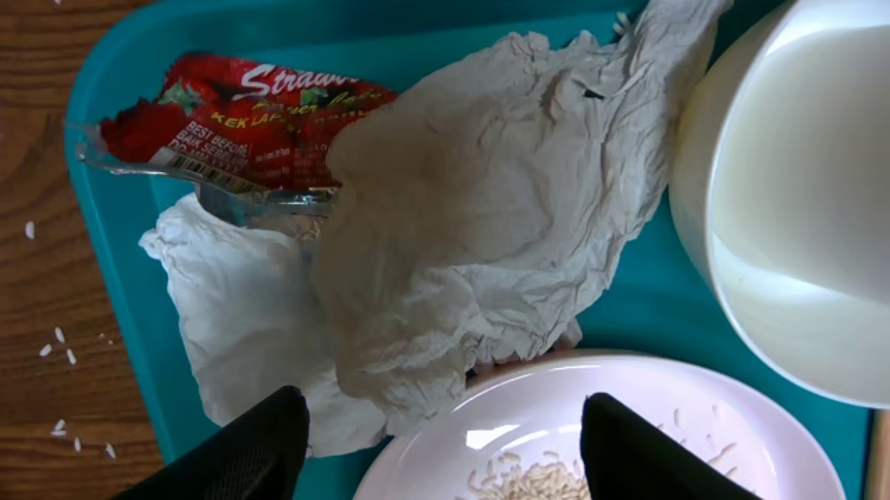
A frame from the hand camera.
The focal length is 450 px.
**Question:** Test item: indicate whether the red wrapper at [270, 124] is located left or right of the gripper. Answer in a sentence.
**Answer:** To line up with the red wrapper at [270, 124], the gripper must shift left.

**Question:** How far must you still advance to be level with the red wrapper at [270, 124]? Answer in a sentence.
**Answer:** Only counting the approach direction, the red wrapper at [270, 124] is forward of the fingertip plane by 57 millimeters.

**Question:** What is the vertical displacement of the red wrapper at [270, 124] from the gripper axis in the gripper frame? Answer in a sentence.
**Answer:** To bring the jaws onto the red wrapper at [270, 124] vertically in the wrist view, the gripper should travel 49 millimeters up.

